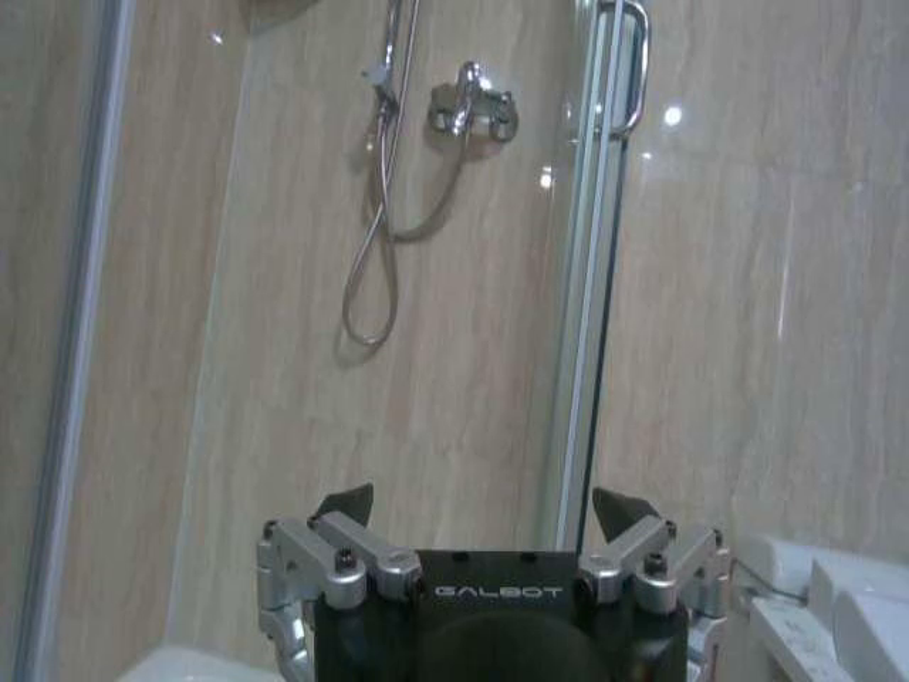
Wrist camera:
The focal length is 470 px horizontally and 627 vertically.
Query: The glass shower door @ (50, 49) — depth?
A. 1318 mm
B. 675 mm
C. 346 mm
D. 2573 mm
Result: B
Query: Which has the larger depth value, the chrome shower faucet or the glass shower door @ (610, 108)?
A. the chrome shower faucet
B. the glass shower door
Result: A
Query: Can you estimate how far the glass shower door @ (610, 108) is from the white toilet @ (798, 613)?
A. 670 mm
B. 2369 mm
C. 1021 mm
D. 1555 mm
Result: A
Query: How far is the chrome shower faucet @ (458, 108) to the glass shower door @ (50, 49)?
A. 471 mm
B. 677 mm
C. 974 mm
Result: B
